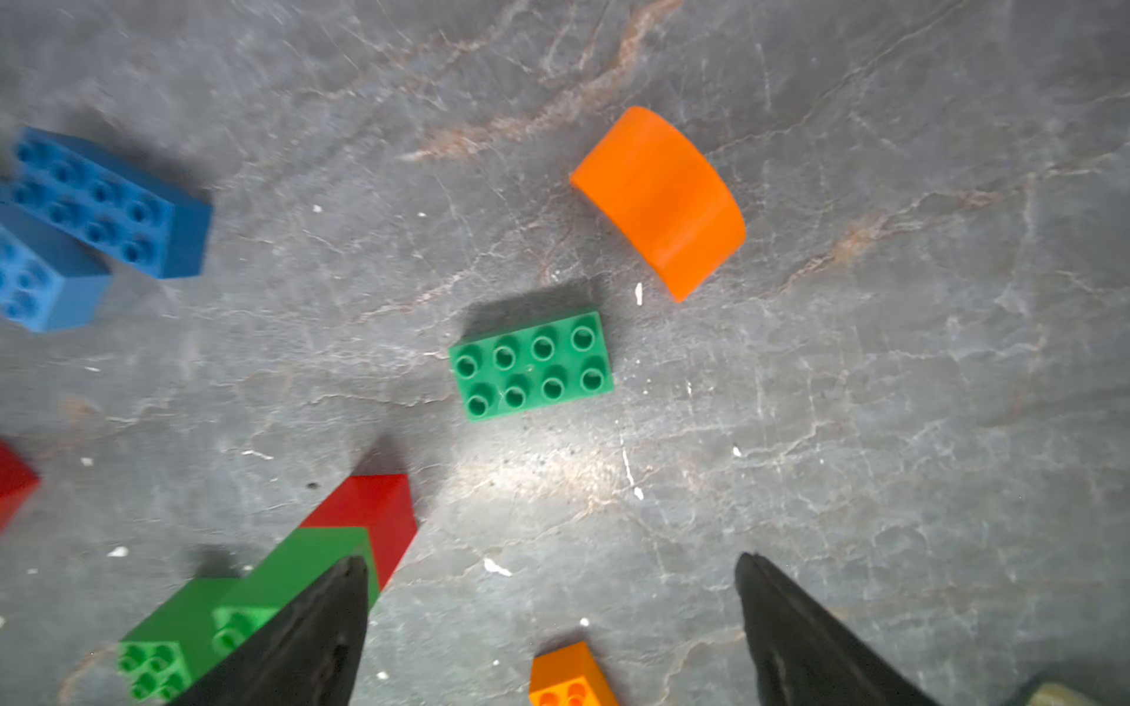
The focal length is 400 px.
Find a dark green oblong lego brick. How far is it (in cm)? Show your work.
Location: (527, 369)
Edge pixels: (457, 386), (606, 349)
Apparent span = √((606 - 457)² + (386 - 349)²) = 154 px
True span ≈ 6.4 cm
Depth = focal length · true span / apparent span = 400 · 6.4 / 154 = 16.6 cm
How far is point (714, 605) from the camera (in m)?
0.203
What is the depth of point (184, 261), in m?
0.173
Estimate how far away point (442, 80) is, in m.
0.157
